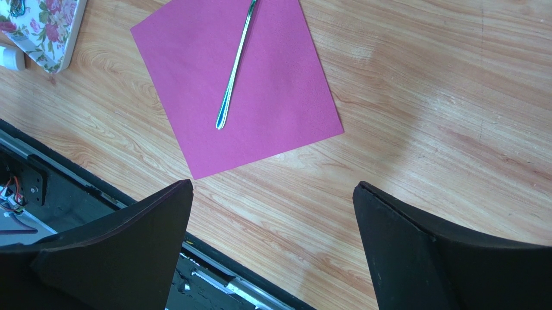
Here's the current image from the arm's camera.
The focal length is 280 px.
Q1. What is the distance between the paper napkin at column 278, row 97 and the point at column 138, row 103, measured point to point?
A1. Approximately 0.196 m.

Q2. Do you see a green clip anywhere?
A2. no

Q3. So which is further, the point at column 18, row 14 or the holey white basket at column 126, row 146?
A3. I don't see the holey white basket anywhere in the frame.

